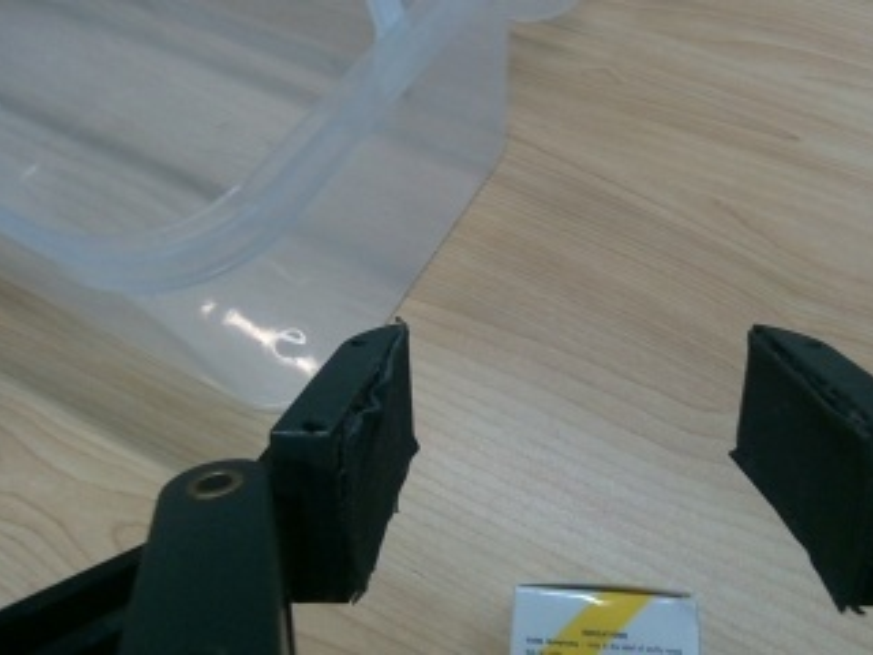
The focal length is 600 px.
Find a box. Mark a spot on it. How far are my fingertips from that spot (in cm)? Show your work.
Where the fingertips would meet: at (572, 361), depth ≈ 11.2 cm
Box: at (579, 620), depth ≈ 13.9 cm
Forward = object depth - fingertip depth = 13.9 - 11.2 = 2.7 cm
Right of the fingertips ≈ 0.4 cm
Down from the fingertips ≈ 6.3 cm
Distance = sqrt(forward^2 + right^2 + down^2) = sqrt(2.7^2 + 0.4^2 + 6.3^2) = 6.9 cm
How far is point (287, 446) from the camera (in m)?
0.07
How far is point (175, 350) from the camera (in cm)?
22.5
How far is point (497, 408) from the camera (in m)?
0.22
